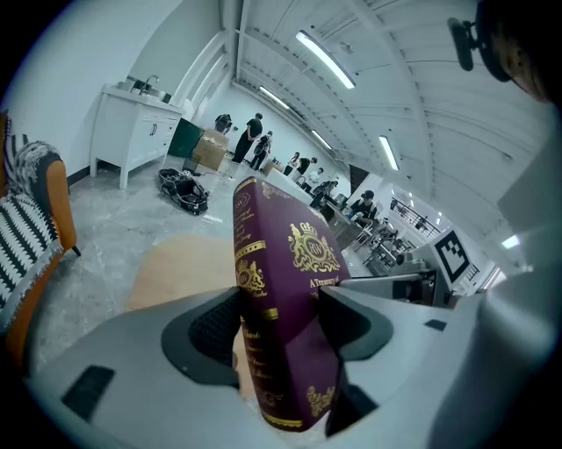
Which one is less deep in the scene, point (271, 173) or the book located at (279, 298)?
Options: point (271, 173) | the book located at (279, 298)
the book located at (279, 298)
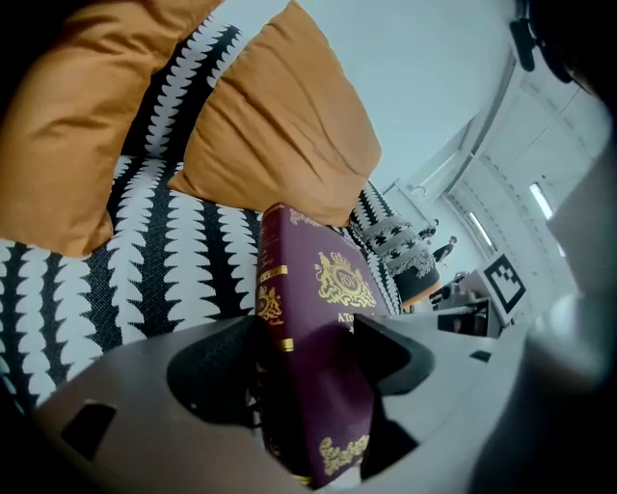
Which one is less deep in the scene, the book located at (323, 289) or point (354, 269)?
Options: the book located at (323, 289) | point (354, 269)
the book located at (323, 289)
